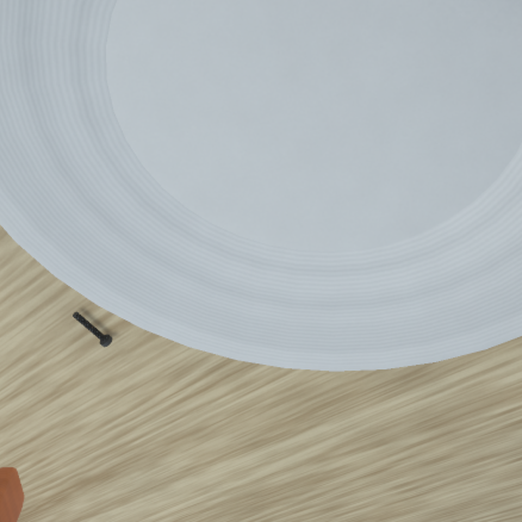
Am I to the right of the bolt at pixel (88, 325), meaning I should slide left? (yes/no)

Yes.

Could you tell me the side and height adjustment to line the gripper up with the plate at pixel (305, 136)? Tell me briefly.

Move 5 mm right and 18 mm up to align with the plate at pixel (305, 136).

Is point (305, 389) at a distance of less than 90 mm from the tips of the gripper fingers? (yes/no)

No.

State the distance between the gripper fingertips and point (76, 278). Tell me briefly.

Roughly 152 mm.

Measured only along the gripper's pointing direction, how far away from the fingertips is the plate at pixel (305, 136)? Tell me briefly.

Roughly 122 mm ahead of the tips.

The bolt at pixel (88, 325): still ahead of the fingertips after they advance 100 mm in the direction they face? (yes/no)

Yes.

